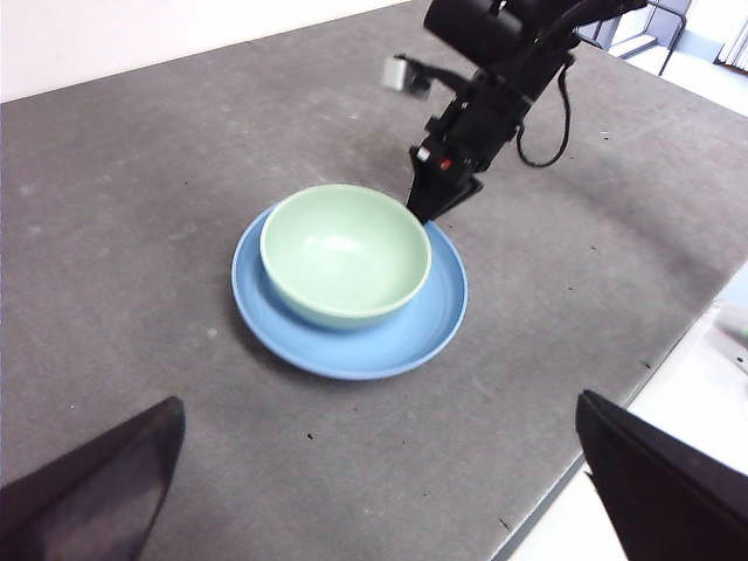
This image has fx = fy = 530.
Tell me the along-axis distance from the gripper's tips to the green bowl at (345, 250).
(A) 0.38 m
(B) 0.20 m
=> A
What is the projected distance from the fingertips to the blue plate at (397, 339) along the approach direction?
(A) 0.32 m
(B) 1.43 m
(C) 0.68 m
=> A
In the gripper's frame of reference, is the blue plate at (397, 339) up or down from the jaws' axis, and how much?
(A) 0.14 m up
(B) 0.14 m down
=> B
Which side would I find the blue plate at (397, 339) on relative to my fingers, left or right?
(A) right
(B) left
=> A
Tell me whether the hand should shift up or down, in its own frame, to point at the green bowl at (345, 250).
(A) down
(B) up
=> A
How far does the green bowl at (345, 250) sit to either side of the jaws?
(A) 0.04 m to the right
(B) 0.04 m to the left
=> B
